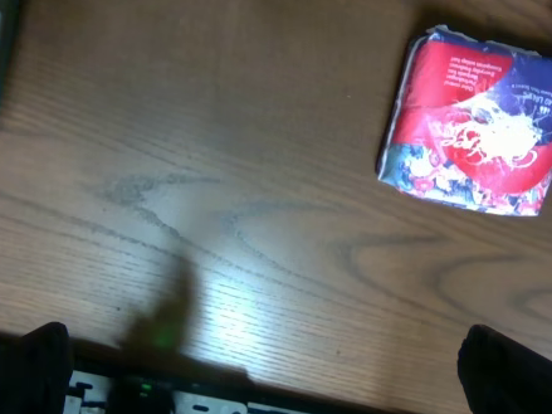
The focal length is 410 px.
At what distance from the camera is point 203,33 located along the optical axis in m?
0.327

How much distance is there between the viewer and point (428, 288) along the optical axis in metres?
0.409

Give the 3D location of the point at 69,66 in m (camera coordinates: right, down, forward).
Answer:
(-0.167, -0.114, 0.322)

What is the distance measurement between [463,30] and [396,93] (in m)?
0.076

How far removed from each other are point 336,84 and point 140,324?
284mm

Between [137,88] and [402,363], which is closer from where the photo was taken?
[137,88]

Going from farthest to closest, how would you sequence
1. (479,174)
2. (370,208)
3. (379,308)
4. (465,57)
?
(379,308) > (370,208) > (479,174) > (465,57)

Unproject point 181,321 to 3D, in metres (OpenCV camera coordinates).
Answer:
(-0.091, 0.110, 0.390)

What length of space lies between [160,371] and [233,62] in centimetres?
30.1

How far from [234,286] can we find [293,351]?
0.094 metres

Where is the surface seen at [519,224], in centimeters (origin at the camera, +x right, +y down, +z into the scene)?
(23.7, 1.7, 40.2)

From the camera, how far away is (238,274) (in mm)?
384

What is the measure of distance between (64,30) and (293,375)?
0.378 meters

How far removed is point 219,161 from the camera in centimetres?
35.5

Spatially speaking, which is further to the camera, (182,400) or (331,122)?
(182,400)

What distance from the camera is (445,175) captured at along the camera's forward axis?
0.322m

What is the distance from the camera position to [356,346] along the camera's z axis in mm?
418

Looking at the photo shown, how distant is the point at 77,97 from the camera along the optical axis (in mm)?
328

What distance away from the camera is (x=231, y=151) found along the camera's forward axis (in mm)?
354

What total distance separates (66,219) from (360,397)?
343 millimetres

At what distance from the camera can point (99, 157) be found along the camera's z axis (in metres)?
0.343

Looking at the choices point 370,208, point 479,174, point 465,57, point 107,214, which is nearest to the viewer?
point 465,57

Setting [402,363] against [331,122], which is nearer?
[331,122]
